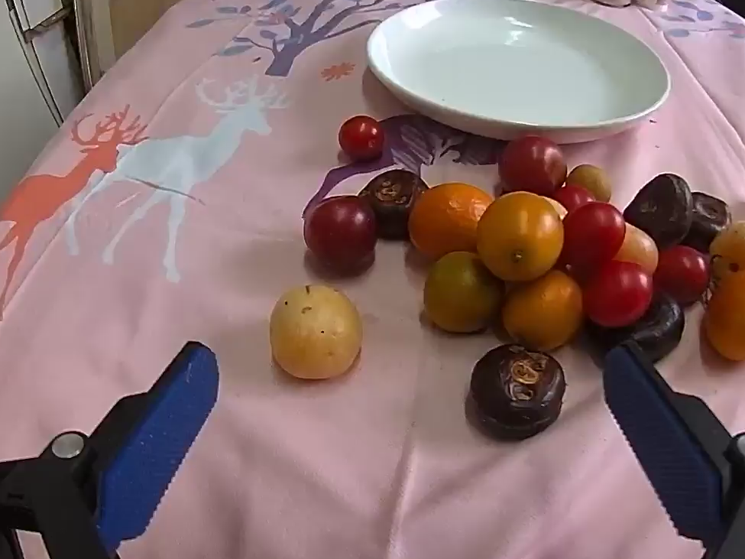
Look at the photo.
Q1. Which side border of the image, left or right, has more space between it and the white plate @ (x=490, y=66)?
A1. Left

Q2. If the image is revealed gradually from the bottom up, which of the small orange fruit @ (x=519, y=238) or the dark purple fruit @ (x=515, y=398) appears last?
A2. The small orange fruit

